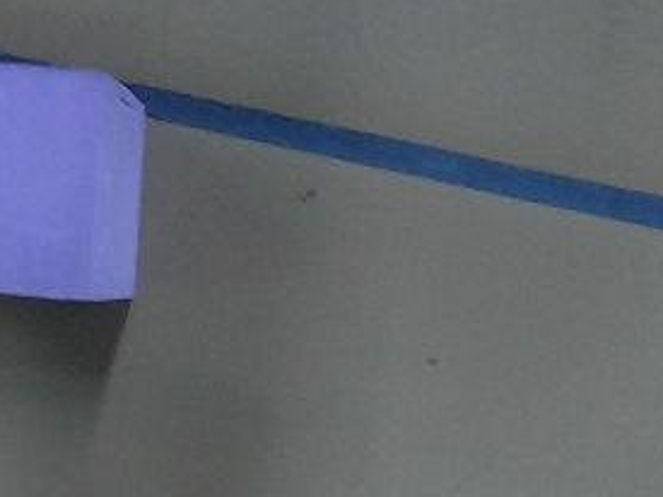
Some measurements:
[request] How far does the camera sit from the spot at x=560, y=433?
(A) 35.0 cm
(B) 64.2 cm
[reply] A
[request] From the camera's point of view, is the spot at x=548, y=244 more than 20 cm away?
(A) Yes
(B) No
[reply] A
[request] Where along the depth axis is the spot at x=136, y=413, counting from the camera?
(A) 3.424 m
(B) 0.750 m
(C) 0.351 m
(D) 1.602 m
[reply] C
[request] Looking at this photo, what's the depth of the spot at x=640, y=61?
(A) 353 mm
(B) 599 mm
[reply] A
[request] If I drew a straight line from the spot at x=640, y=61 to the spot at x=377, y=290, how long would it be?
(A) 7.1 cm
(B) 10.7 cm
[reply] B
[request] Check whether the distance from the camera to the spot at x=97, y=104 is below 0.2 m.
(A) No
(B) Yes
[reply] A
